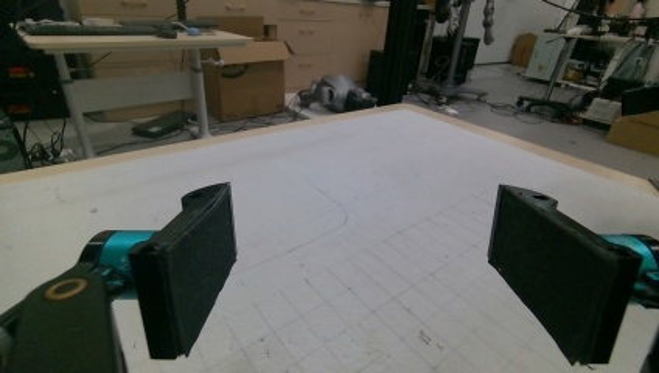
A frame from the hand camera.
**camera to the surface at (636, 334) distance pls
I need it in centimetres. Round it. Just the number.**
21

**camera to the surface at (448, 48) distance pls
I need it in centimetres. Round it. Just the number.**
387

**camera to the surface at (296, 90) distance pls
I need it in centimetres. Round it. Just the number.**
300

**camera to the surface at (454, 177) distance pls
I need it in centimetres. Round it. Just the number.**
39

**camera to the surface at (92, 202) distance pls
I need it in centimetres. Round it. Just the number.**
30

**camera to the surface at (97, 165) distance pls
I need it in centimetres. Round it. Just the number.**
36

